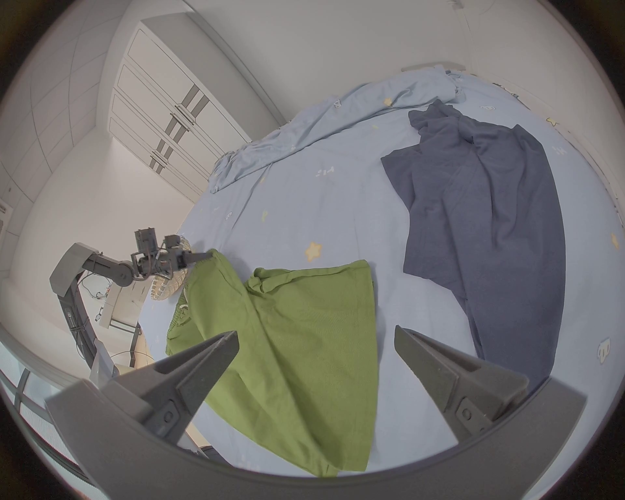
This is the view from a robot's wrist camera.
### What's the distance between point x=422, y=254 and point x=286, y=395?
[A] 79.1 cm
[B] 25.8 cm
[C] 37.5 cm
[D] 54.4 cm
B

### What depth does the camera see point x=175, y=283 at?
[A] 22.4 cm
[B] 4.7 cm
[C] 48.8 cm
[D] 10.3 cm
C

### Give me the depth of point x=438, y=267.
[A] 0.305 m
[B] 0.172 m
B

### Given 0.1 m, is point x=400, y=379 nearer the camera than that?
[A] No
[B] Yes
A

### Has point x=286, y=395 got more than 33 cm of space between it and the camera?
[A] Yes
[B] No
B

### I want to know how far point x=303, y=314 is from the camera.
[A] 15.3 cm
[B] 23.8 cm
B

